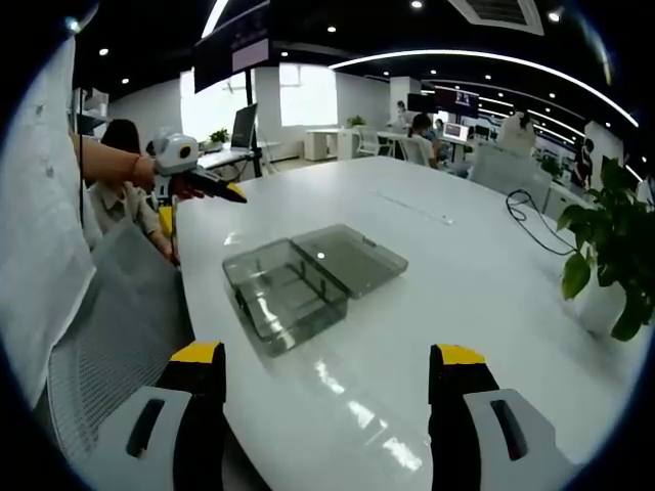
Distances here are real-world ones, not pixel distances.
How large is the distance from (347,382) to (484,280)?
28.8cm

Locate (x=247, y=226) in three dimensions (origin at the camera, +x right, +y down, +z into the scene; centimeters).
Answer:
(-19.4, -5.7, 48.9)

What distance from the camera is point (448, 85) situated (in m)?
3.889

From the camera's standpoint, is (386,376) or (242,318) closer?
(386,376)

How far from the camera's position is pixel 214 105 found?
3.437m

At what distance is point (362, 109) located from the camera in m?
5.319

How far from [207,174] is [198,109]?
15.962ft

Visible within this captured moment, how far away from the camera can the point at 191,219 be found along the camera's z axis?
0.552 metres

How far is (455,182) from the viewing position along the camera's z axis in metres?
0.823

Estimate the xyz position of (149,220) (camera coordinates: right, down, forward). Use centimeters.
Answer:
(-80.9, -13.7, 73.0)

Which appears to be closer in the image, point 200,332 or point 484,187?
point 200,332

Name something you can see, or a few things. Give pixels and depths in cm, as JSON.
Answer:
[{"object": "box", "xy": [282, 287], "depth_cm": 31.5}]

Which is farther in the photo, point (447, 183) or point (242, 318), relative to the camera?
point (447, 183)

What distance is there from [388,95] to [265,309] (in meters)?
7.483

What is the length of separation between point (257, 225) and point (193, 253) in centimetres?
16.4

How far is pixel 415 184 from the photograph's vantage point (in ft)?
2.468

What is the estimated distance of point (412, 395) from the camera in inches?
6.80

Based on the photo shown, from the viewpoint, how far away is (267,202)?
620mm
